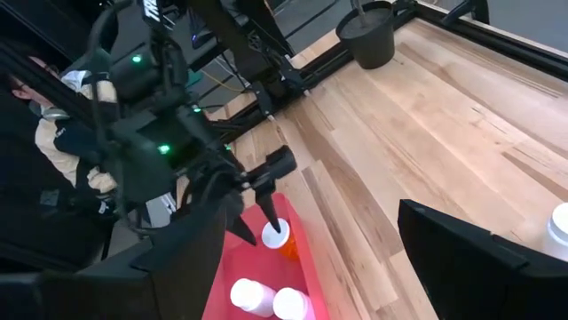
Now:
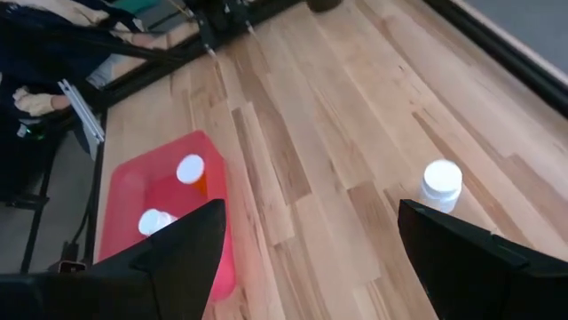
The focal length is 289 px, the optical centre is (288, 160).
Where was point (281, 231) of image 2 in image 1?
[380, 292]
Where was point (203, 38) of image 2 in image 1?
[262, 106]
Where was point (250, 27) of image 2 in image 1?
[306, 90]
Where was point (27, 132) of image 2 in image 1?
[106, 208]
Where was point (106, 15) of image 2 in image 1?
hidden
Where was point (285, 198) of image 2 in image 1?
[376, 255]
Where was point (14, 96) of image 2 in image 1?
[88, 176]
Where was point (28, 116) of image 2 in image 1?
[99, 192]
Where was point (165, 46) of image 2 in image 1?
[225, 117]
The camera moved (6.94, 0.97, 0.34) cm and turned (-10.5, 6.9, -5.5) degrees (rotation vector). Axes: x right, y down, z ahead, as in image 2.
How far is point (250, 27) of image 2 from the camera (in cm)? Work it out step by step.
Match in image 1: (306, 90)
Lens distortion: small
Without the rotation = (306, 90) rotated by (10.5, -6.9, 5.5) degrees = (281, 31)
Shift in x = 281 − 250 = 31 px
Pixels from centre = 281 − 288 = -7 px
Depth = (focal length × move right − pixels from centre × move ahead) ÷ shift = (289 × 6.94 − (-7) × 0.34) ÷ 31 = (2005.66 − (-2.38)) ÷ 31 = 2008.04 ÷ 31 = 64.8 cm
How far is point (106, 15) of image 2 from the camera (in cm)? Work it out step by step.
Match in image 1: hidden, so can't triangulate
Depth by eye ≈ 135.4 cm
